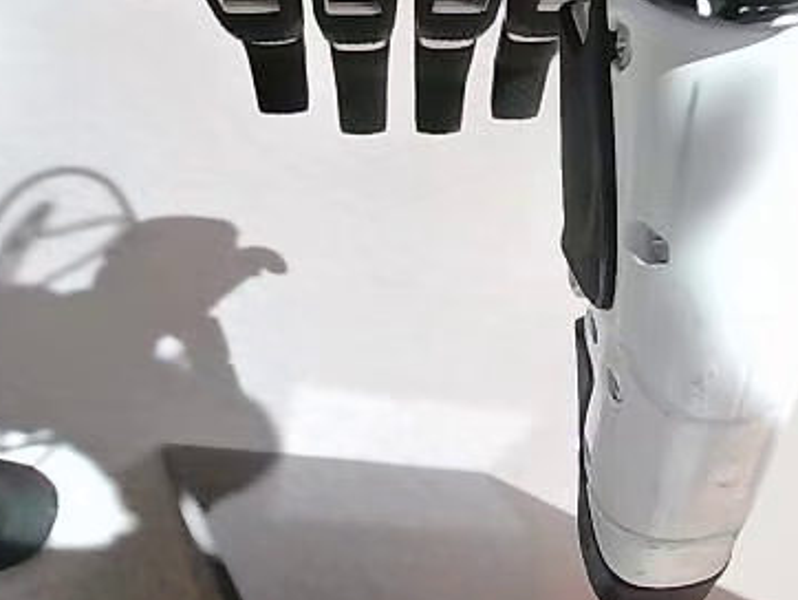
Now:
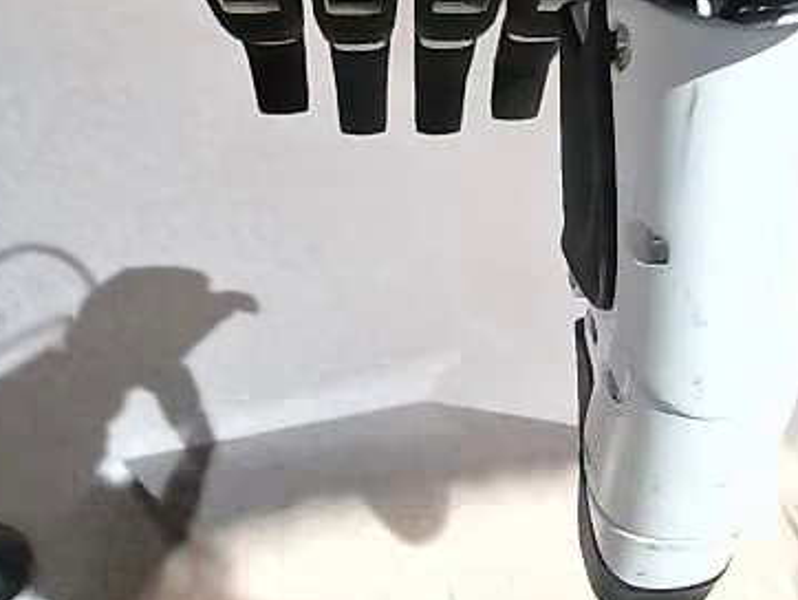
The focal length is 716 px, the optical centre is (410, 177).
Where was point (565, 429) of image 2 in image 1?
hidden
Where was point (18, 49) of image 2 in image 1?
out of view
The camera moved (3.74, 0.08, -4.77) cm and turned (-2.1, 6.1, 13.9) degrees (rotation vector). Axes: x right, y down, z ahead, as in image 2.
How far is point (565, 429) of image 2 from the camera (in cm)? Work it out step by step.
Match in image 1: hidden, so can't triangulate
Estimated depth ≈ 71.2 cm
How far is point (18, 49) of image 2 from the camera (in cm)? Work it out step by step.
Match in image 1: out of view, so can't triangulate
Estimated depth ≈ 60.8 cm
